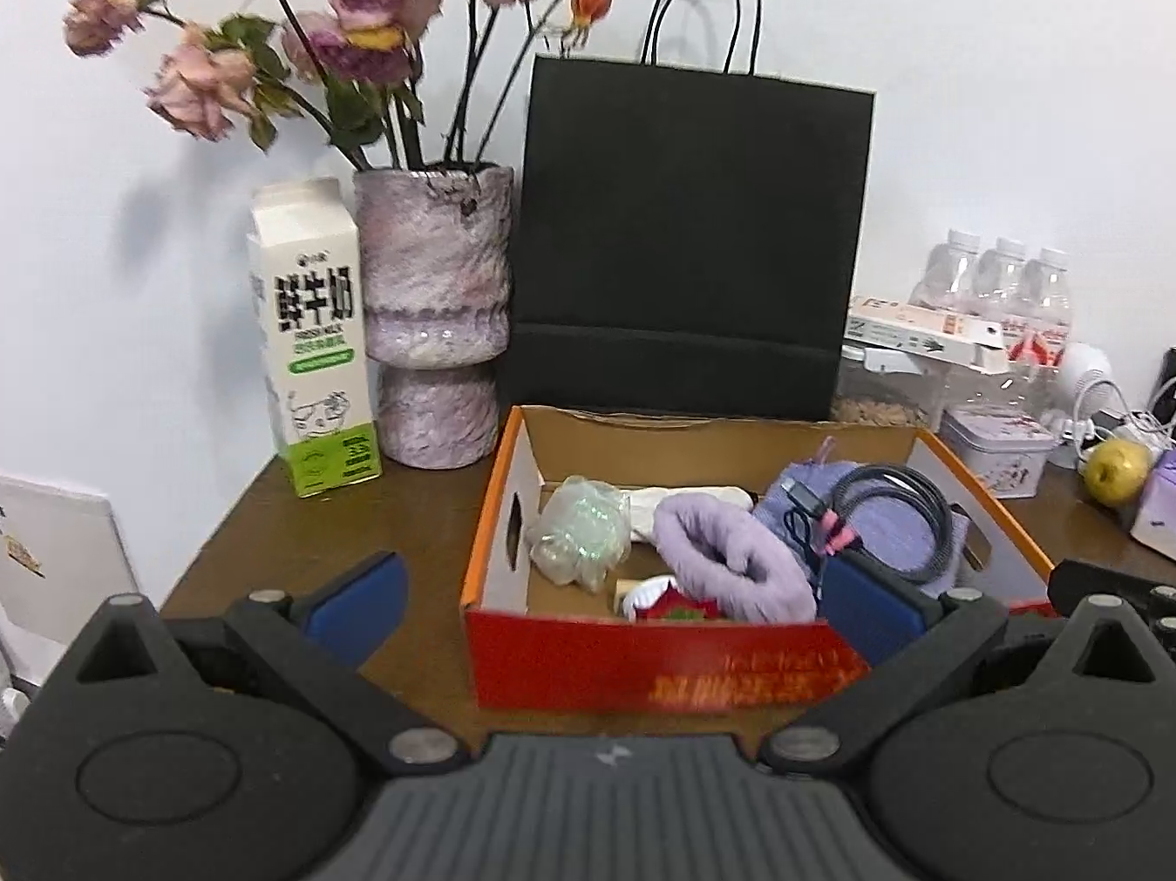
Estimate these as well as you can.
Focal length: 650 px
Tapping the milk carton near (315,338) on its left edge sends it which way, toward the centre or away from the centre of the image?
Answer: Toward the centre.
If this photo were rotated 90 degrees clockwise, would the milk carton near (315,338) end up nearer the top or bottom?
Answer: Top.
